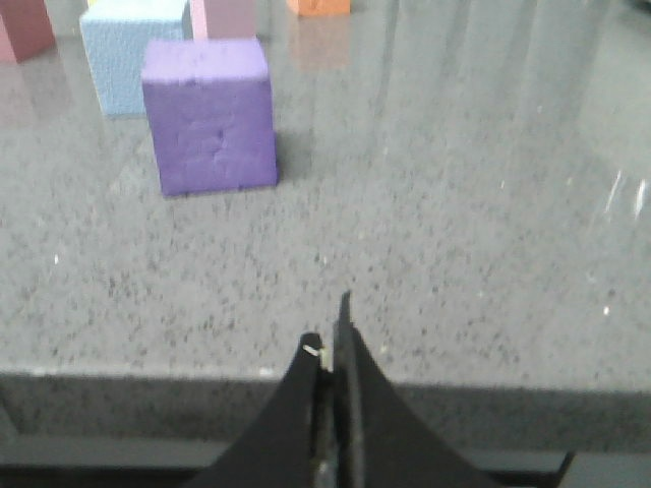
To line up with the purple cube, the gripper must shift left.
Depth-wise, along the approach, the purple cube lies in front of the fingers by 14.1 cm.
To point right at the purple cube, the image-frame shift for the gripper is up.
